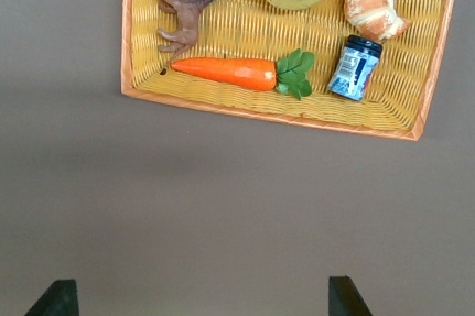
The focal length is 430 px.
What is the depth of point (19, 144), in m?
0.622
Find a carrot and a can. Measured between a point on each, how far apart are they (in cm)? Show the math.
Carrot: pixel (250, 73), depth ≈ 56.7 cm
Can: pixel (360, 53), depth ≈ 54.1 cm
Gap across the image ≈ 14.1 cm
Depth gap = 56.7 - 54.1 = 2.6 cm
Total distance = sqrt(gap across the image^2 + depth gap^2) = sqrt(14.1^2 + 2.6^2) = 14.3 cm
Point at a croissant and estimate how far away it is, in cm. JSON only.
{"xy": [368, 7], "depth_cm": 52.6}
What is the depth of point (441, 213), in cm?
63.3
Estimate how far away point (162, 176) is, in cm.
62.7
